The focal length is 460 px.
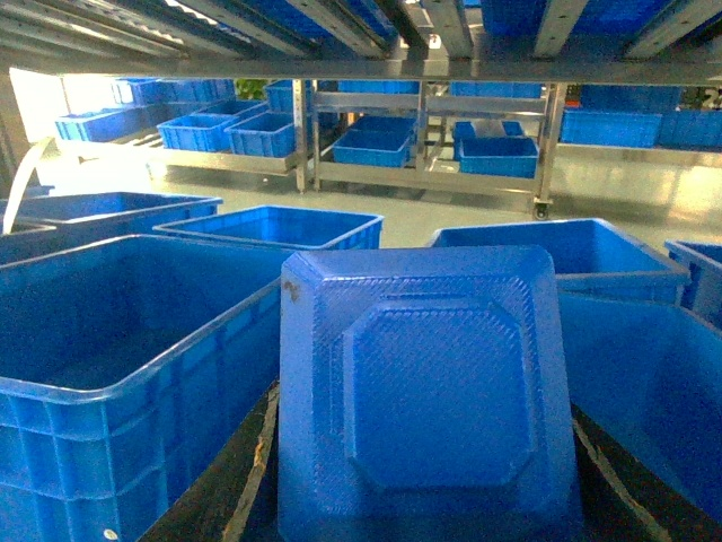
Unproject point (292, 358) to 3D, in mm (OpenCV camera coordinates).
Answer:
(-12, 12, 70)

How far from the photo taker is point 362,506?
0.209ft

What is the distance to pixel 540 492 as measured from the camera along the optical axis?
65mm

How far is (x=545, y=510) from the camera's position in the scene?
65 millimetres

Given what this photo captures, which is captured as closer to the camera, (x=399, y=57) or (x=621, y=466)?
(x=621, y=466)

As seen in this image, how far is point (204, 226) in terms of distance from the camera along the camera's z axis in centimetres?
92.5

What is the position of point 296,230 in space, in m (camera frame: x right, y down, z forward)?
(-0.189, -0.128, 1.147)

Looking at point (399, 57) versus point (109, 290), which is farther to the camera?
point (399, 57)

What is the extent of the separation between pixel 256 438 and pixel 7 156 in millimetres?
1375

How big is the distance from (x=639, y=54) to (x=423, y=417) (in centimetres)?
89.3

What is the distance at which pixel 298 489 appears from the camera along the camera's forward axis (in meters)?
0.07

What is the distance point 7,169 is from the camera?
109.7 centimetres

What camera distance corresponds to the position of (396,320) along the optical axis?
0.216 ft

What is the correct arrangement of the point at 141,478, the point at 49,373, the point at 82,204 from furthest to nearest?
the point at 82,204, the point at 49,373, the point at 141,478

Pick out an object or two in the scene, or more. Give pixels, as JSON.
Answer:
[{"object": "blue bin", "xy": [125, 339]}]

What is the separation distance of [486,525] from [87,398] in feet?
0.94

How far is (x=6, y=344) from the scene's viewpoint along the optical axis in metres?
0.53
